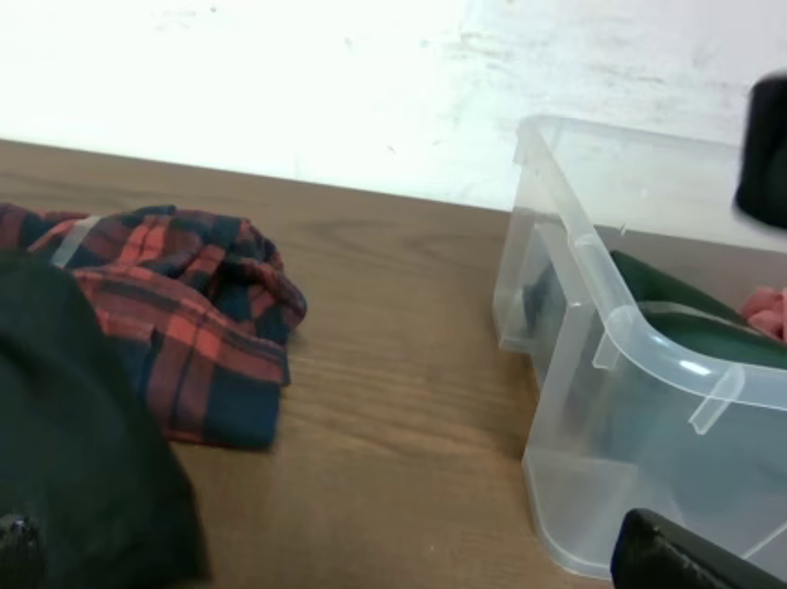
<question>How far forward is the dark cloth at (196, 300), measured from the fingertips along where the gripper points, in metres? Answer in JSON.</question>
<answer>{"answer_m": 0.215}</answer>
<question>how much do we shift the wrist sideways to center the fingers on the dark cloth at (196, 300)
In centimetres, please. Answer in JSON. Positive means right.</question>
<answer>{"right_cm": -6.3}</answer>
